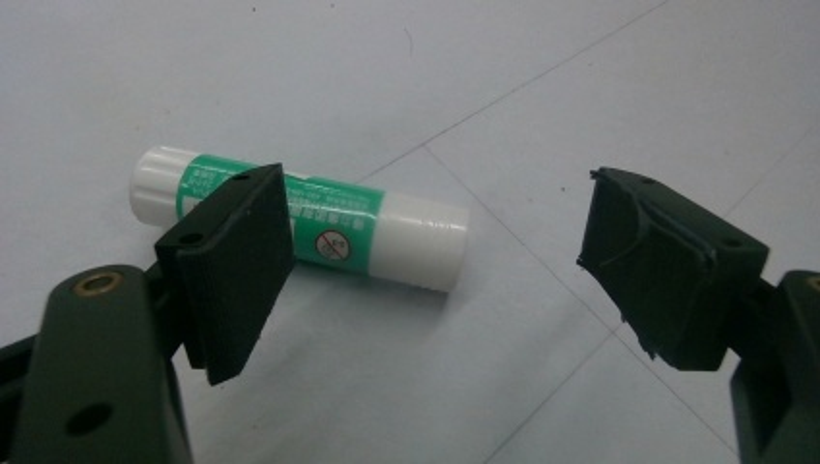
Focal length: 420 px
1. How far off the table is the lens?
4.9in
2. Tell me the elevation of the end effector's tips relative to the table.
1.3in
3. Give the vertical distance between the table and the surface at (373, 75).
0.0in
